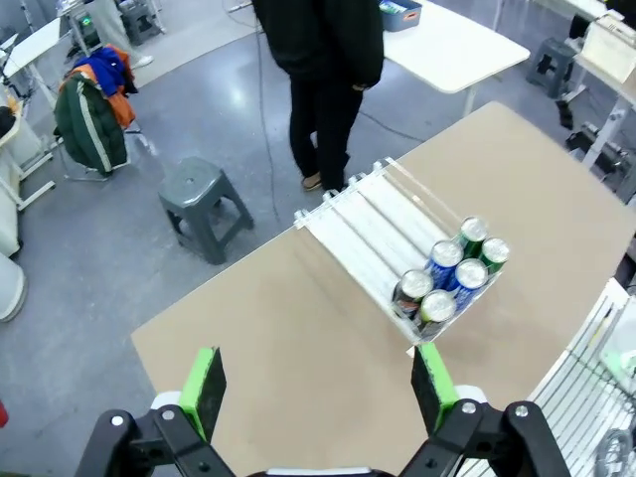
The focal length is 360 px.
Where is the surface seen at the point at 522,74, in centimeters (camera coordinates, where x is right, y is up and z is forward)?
(178.0, 146.0, 254.2)

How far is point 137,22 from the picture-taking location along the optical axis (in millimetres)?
3294

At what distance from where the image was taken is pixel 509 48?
1.17 meters

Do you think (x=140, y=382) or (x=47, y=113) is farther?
(x=47, y=113)

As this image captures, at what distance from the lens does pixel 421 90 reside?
2399 millimetres

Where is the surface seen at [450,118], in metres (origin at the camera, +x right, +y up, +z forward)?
(0.899, 0.833, 2.239)

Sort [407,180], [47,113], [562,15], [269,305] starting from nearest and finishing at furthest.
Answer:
[269,305], [407,180], [47,113], [562,15]

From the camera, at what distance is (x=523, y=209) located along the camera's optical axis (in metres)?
0.77

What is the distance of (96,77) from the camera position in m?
1.63

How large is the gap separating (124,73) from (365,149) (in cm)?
163.1

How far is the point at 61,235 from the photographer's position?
192.2 cm

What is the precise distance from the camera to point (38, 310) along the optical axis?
1.63 m

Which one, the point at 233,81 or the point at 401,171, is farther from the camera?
the point at 233,81

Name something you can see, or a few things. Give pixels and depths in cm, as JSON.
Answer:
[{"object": "grey stool", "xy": [204, 203], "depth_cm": 149.4}, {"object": "cans", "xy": [446, 283], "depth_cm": 60.4}]

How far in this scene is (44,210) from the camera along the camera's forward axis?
2.06 meters

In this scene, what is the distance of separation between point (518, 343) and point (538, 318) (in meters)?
0.08

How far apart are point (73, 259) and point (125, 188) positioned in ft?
1.93

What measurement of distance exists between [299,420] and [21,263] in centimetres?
234.2
